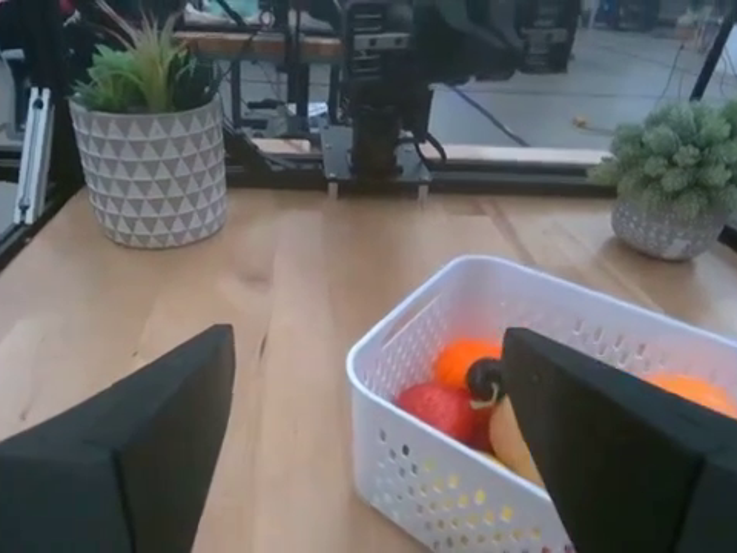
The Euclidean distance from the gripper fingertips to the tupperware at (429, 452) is 0.112 meters.
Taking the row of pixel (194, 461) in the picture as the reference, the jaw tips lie above it.
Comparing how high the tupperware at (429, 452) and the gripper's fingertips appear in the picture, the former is lower.
